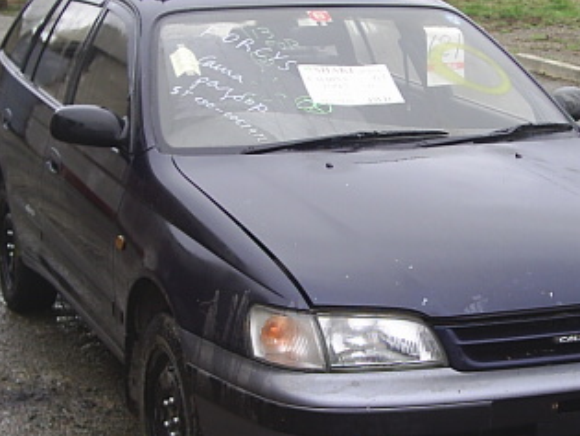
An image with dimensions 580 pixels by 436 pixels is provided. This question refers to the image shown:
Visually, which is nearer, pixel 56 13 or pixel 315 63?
pixel 315 63

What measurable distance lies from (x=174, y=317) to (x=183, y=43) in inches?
53.1

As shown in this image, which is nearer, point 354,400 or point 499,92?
point 354,400

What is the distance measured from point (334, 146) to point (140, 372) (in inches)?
40.0

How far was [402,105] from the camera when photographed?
16.9 ft

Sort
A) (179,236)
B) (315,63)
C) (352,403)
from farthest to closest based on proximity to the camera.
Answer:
1. (315,63)
2. (179,236)
3. (352,403)

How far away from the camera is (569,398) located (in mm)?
3737

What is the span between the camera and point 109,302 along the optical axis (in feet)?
16.2

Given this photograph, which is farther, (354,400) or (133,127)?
(133,127)

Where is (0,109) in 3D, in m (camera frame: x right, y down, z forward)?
(-1.36, -0.51, 6.80)

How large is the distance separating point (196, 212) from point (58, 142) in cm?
160

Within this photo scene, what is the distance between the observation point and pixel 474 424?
3676 mm

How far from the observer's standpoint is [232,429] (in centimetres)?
390

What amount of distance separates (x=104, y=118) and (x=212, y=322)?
46.9 inches

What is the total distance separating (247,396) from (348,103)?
1.61 metres

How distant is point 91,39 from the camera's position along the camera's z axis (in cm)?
576

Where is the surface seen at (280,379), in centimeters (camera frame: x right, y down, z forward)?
(-2, 43, 374)

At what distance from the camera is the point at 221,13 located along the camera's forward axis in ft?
17.6

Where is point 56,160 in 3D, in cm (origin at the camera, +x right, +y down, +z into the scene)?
(-93, -23, 569)

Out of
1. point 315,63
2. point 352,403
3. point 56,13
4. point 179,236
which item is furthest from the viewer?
point 56,13

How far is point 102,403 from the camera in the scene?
5.63 metres

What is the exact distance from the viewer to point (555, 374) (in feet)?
12.4

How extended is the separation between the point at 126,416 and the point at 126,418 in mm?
20
